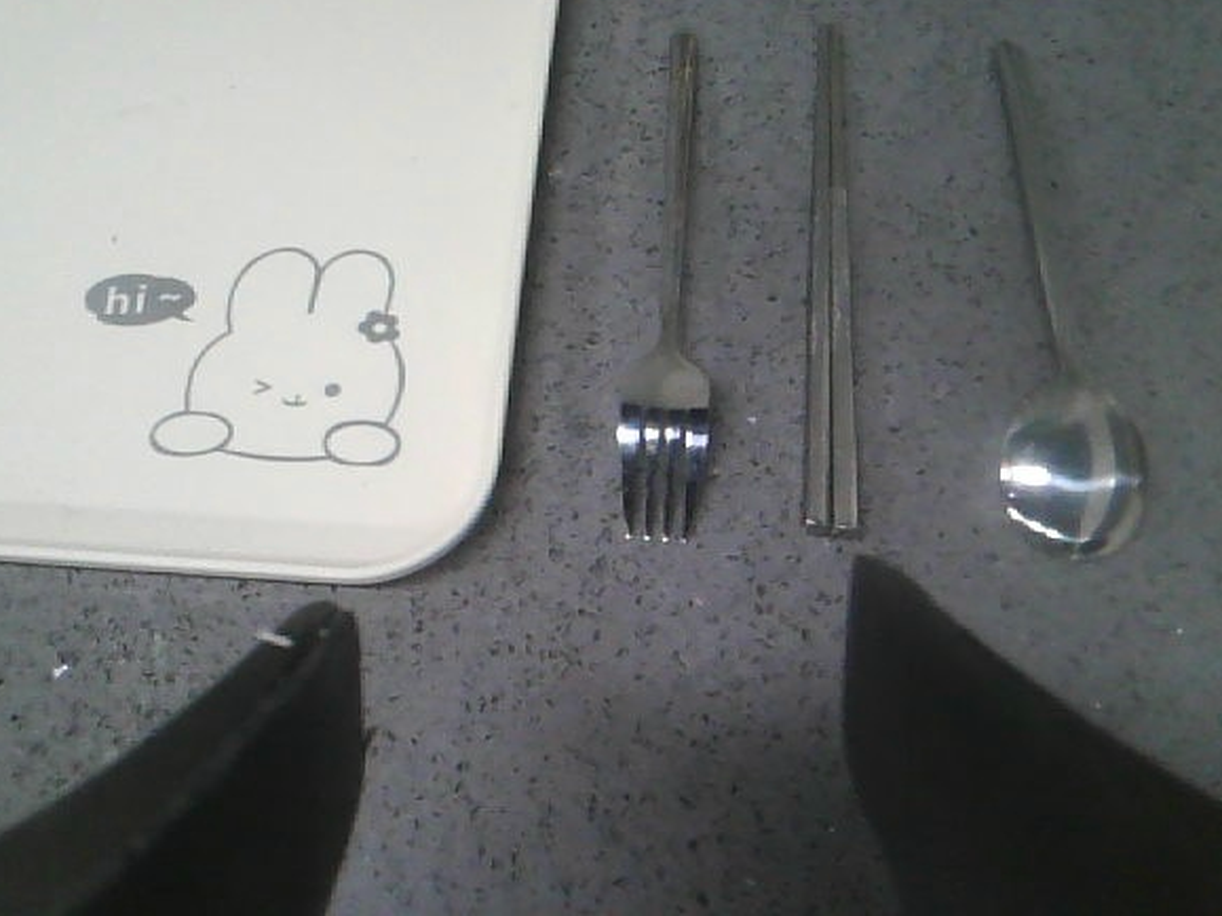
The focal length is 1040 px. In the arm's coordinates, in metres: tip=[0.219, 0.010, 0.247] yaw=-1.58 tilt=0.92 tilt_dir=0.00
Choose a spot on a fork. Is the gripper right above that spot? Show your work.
Fork: pixel (663, 393)
Where the gripper would land: (625, 857)
Offset right in the image ≈ 0.013 m
Offset up in the image ≈ 0.114 m
Image right, in the arm's axes = (cos(yaw), sin(yaw)) = (cos(-1.58), sin(-1.58)) = (-0.009, -1.000)
Image up, in the arm's axes = (-sin(yaw), cos(yaw)) = (1.000, -0.009)
Move = offset right × image right + offset up × image up = 0.013 × (-0.009, -1.000) + 0.114 × (1.000, -0.009) = (0.114, -0.014) m
New position = tip + move = (0.219, 0.010) + (0.114, -0.014) = (0.333, -0.004) m
Length of the move = √(0.114² + (-0.014)²) = 0.115 m
Lined up (within 0.02 m)? 0.115 ≥ 0.02, so no
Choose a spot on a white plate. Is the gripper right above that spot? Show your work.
White plate: pixel (260, 112)
Where the gripper would land: (625, 857)
Offset right in the image ≈ -0.113 m
Offset up in the image ≈ 0.223 m
Image right, in the arm's axes = (cos(yaw), sin(yaw)) = (cos(-1.58), sin(-1.58)) = (-0.009, -1.000)
Image up, in the arm's axes = (-sin(yaw), cos(yaw)) = (1.000, -0.009)
Move = offset right × image right + offset up × image up = -0.113 × (-0.009, -1.000) + 0.223 × (1.000, -0.009) = (0.224, 0.111) m
New position = tip + move = (0.219, 0.010) + (0.224, 0.111) = (0.443, 0.121) m
Length of the move = √(0.224² + 0.111²) = 0.250 m
Lined up (within 0.02 m)? 0.250 ≥ 0.02, so no
